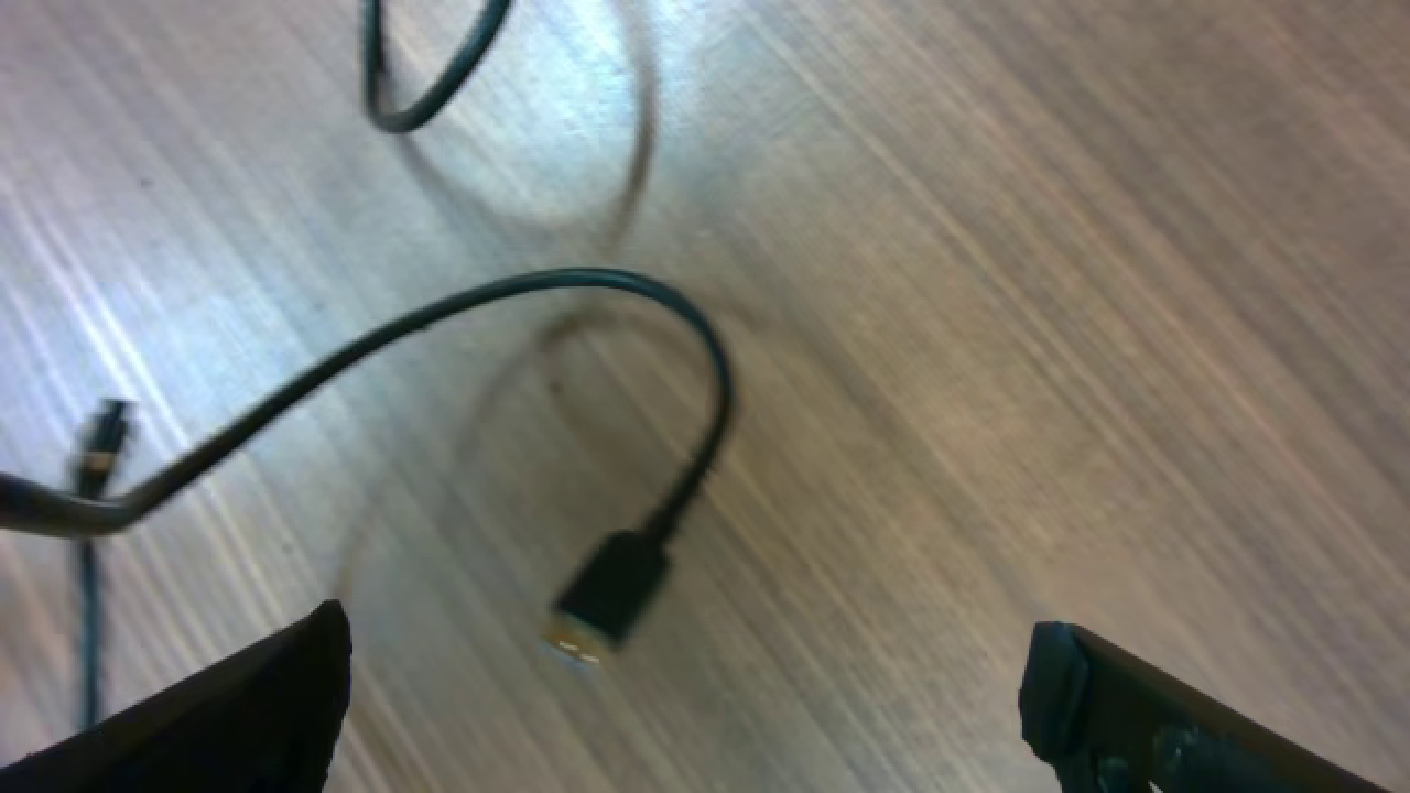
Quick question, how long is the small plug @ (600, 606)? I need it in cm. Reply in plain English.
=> 4.4 cm or so.
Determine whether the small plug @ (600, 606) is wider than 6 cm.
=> no
